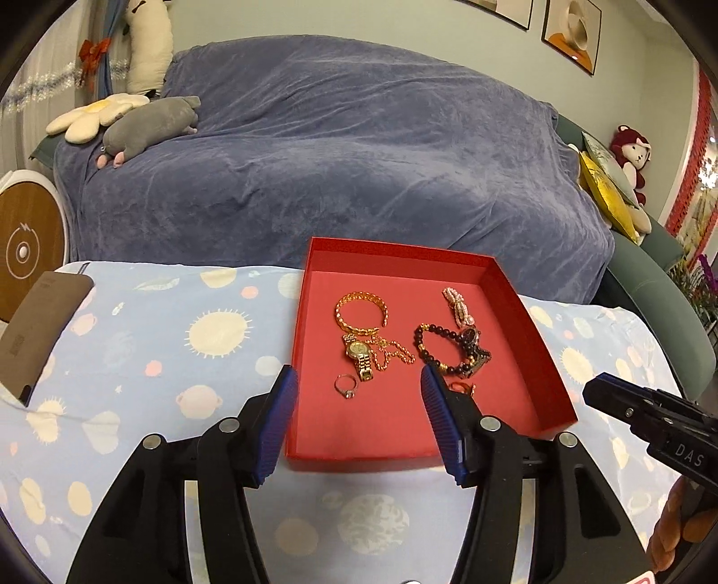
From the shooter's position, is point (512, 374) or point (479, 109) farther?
point (479, 109)

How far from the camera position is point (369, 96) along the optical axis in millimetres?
861

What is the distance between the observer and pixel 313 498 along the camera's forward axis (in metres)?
0.16

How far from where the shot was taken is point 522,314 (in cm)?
27.5

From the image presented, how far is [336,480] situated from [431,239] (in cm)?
68.5

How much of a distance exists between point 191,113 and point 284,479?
126.1cm

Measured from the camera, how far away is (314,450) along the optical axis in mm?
190

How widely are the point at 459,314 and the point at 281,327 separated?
0.661 ft

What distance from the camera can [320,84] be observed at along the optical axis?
0.82 meters

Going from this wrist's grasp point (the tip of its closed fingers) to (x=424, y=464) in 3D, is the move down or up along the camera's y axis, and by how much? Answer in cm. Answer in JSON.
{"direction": "down", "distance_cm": 8.3}

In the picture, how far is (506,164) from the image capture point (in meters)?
0.94

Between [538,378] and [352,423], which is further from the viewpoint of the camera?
[538,378]

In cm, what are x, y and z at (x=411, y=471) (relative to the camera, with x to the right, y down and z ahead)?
(4.0, 13.2, 18.6)

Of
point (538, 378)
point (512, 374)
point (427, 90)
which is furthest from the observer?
point (427, 90)

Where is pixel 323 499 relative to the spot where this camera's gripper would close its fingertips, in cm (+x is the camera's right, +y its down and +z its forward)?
(-2.6, 10.6, 3.0)

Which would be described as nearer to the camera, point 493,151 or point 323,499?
point 323,499

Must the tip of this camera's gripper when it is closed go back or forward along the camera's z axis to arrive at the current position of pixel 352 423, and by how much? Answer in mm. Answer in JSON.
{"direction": "forward", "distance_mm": 82}

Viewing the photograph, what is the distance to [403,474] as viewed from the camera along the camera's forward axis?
18.4cm

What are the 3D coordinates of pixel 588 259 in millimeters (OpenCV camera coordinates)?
(898, -168, 815)

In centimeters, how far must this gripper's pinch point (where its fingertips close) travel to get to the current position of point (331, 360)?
12.8

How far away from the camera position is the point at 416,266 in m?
0.35

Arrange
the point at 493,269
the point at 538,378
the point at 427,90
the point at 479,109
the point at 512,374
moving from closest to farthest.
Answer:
the point at 538,378 < the point at 512,374 < the point at 493,269 < the point at 427,90 < the point at 479,109

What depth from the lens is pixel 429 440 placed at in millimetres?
208

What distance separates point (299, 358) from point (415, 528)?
0.560 feet

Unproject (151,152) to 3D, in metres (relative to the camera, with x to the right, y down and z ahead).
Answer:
(-0.702, -0.499, 0.632)

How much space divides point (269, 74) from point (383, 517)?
1.38 m

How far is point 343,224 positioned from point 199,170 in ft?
1.44
